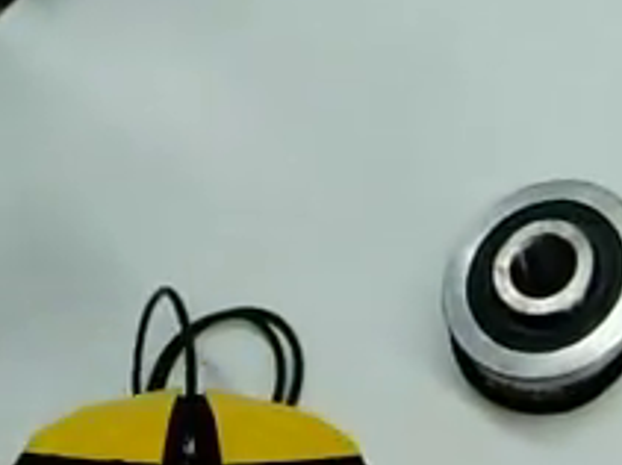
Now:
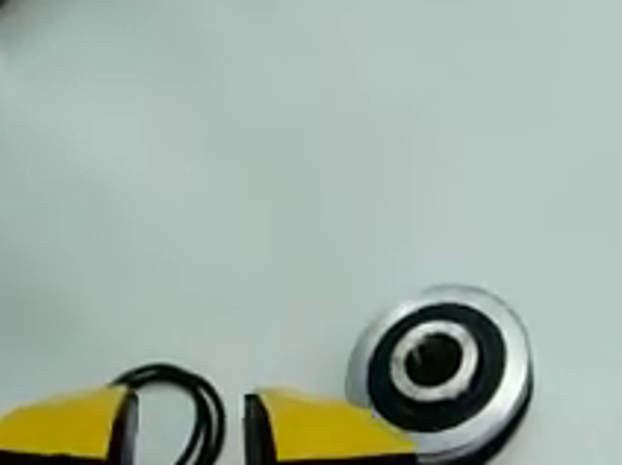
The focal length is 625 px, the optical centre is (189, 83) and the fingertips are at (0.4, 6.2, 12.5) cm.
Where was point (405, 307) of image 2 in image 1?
[502, 210]
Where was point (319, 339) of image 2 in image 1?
[399, 269]
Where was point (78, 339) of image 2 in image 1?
[136, 289]
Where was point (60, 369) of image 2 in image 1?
[119, 323]
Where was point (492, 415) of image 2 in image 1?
[616, 327]
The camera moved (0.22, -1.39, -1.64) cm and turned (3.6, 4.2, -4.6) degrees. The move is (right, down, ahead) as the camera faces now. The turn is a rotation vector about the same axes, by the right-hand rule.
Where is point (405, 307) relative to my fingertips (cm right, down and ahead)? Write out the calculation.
In image 1: (502, 210)
Lens distortion: too large to triangulate
Estimated depth ≈ 13.3 cm
Right of the camera ≈ 5.0 cm
Down from the camera ≈ 5.2 cm
Offset = (right, down, depth) - fingertips = (5.0, 5.2, 13.3) - (0.4, 6.2, 12.5) = (4.6, -1.0, 0.8) cm
Between the fingers? maybe
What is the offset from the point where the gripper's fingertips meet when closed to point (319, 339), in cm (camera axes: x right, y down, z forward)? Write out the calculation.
In image 1: (399, 269)
Lens distortion: too large to triangulate
Estimated depth ≈ 15.8 cm
Right of the camera ≈ 3.6 cm
Down from the camera ≈ 7.0 cm
Offset = (right, down, depth) - fingertips = (3.6, 7.0, 15.8) - (0.4, 6.2, 12.5) = (3.2, 0.8, 3.3) cm
Between the fingers? no
